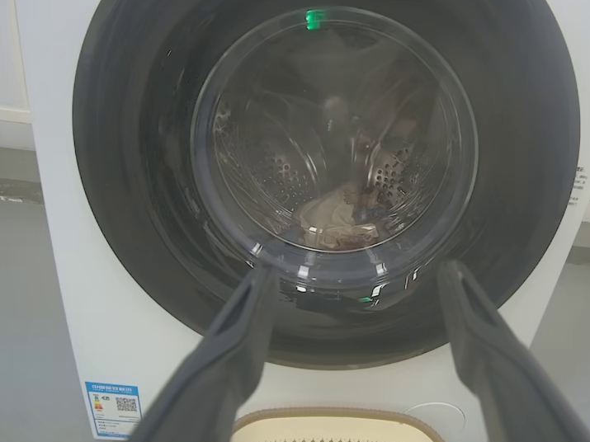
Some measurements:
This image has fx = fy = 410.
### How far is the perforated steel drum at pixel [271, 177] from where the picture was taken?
45.2 cm.

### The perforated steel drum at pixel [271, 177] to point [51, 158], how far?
20.9 cm.

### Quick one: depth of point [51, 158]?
42.3 cm.

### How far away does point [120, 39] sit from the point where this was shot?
33.9 cm.

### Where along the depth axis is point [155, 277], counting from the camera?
43.4 cm.

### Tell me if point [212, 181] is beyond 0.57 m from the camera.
Nope.

